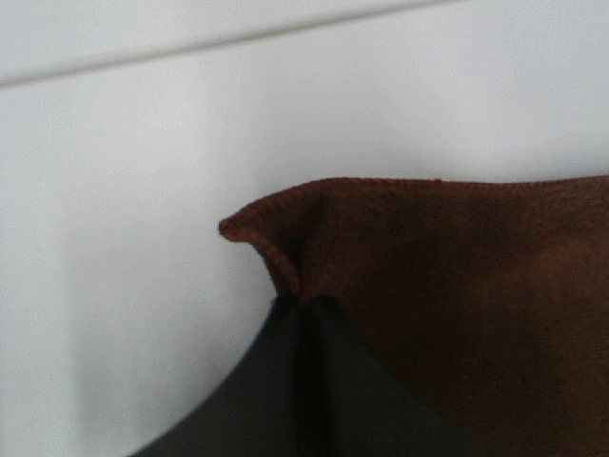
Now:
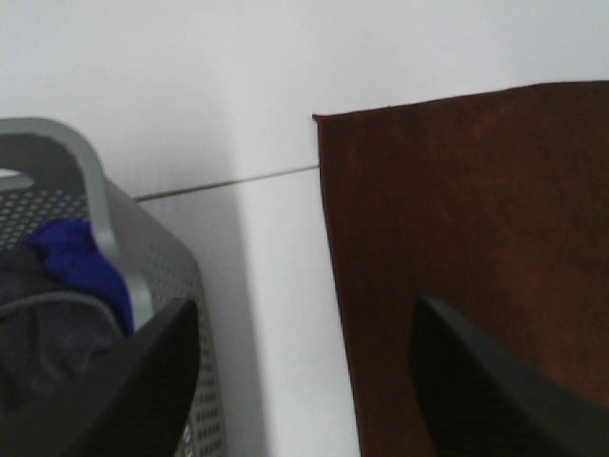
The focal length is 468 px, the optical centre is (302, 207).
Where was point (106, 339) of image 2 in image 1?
out of view
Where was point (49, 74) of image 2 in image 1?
out of view
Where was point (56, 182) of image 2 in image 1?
out of view
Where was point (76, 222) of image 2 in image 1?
out of view
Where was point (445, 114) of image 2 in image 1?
out of view
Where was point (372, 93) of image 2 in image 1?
out of view
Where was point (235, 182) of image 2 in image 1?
out of view
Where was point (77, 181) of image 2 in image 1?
out of view
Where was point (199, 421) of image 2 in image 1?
out of view
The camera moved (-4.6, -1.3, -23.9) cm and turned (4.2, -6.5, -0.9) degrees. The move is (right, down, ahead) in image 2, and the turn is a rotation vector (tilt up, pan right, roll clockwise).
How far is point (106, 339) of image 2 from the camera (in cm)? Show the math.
Same point in image 1: out of view, so can't triangulate
Depth by eye ≈ 31.6 cm
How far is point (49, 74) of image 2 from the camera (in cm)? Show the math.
Same point in image 1: out of view, so can't triangulate
Depth by eye ≈ 49.4 cm
